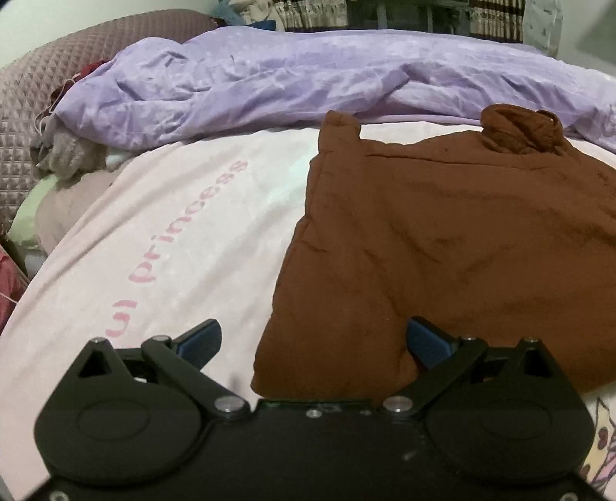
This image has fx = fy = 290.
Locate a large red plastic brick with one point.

I can't spot any large red plastic brick.

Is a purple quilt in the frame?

Yes.

